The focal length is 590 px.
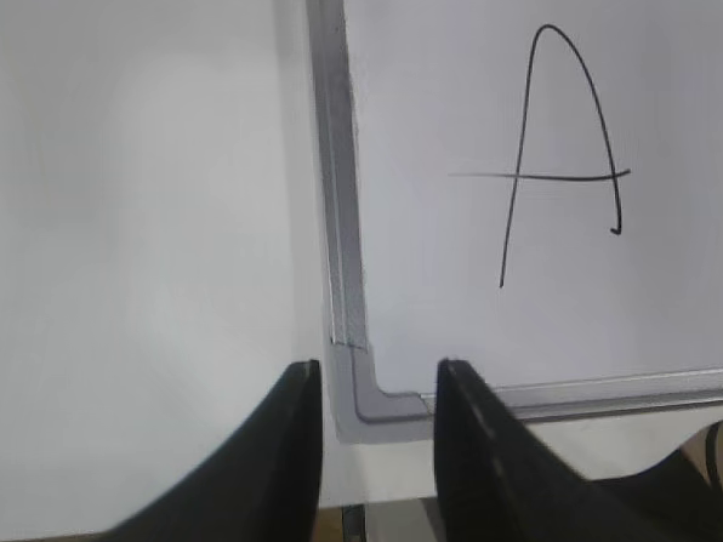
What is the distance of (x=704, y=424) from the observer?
31.0 cm

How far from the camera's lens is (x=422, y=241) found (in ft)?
0.96

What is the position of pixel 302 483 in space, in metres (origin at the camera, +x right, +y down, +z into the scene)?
(-0.009, 0.032, 0.092)

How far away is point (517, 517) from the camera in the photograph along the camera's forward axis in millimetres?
69

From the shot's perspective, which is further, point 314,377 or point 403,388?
point 403,388

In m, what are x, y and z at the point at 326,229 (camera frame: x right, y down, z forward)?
(-0.017, -0.020, 0.291)

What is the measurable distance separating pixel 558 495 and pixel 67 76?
0.29 meters

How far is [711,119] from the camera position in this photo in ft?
0.99

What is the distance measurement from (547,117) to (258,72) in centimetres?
14.4

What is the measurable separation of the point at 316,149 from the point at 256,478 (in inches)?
9.00

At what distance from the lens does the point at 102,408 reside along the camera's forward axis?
289 millimetres

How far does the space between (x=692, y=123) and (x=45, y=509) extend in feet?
1.21

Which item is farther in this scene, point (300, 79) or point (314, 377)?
point (300, 79)

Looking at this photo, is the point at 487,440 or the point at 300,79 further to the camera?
the point at 300,79

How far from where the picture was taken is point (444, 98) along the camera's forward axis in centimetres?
29.2

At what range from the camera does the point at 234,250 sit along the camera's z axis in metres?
0.29

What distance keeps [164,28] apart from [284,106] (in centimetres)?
6.6

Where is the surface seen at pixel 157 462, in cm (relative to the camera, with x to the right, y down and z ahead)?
(-9.8, 9.1, 29.3)

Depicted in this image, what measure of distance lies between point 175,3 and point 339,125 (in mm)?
96

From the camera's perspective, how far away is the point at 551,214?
11.73 inches

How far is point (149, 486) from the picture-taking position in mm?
293
